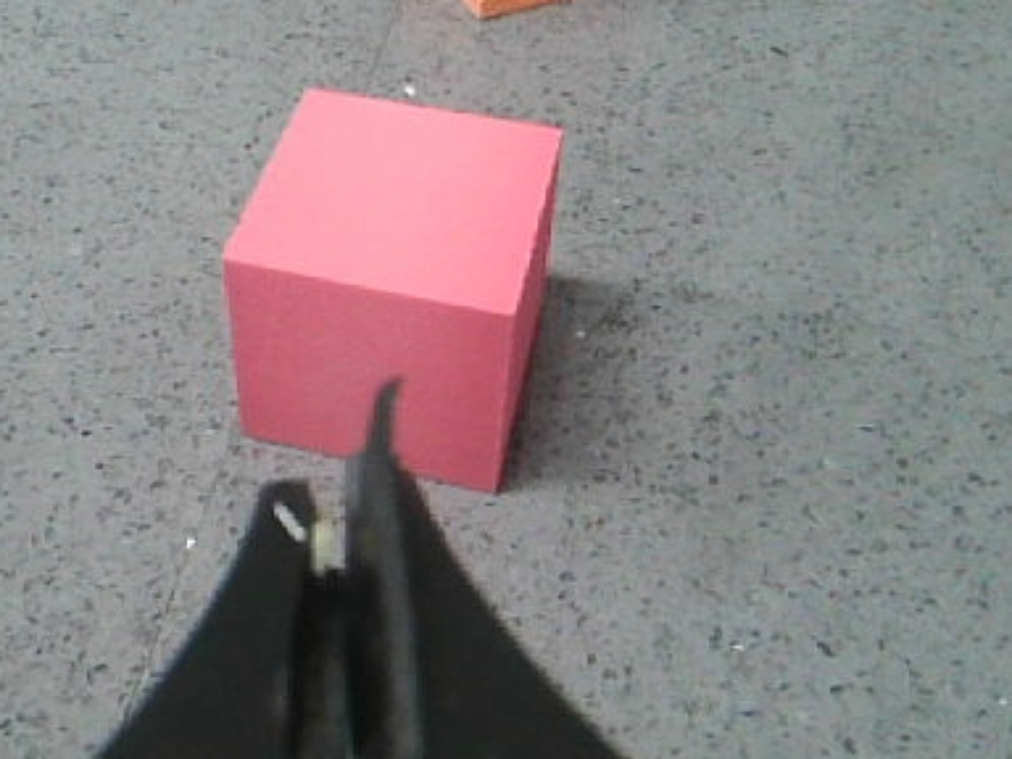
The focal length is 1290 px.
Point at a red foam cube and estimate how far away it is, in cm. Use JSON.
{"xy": [386, 254], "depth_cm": 26.6}
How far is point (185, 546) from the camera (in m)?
0.286
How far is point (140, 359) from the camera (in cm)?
32.7
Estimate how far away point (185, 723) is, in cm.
7.7
